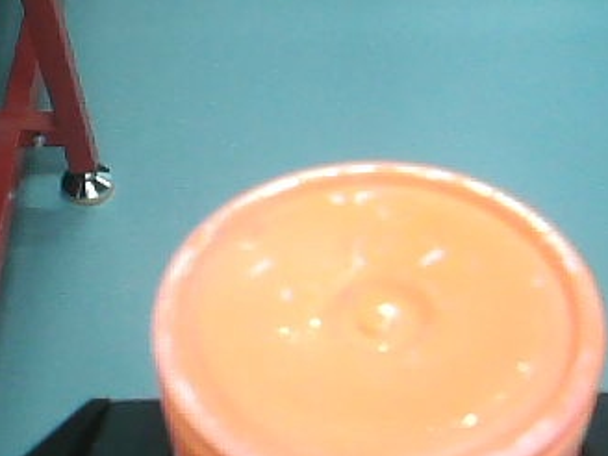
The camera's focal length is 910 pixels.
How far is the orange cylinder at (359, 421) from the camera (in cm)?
10.4
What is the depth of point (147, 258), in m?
1.380
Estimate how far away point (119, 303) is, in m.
1.328
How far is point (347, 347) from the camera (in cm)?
10.9
